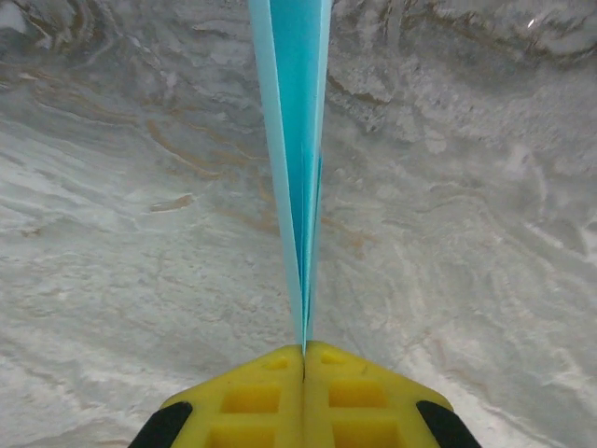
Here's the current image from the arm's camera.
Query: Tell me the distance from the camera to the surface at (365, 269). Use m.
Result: 0.196 meters
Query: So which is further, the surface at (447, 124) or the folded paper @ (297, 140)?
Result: The surface at (447, 124)
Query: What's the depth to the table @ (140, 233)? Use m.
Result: 0.201 meters
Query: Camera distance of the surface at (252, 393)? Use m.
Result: 0.072 meters
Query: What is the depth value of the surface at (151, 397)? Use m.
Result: 0.194 meters
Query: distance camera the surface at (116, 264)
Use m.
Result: 0.200 meters
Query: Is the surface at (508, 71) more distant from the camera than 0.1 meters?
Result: Yes
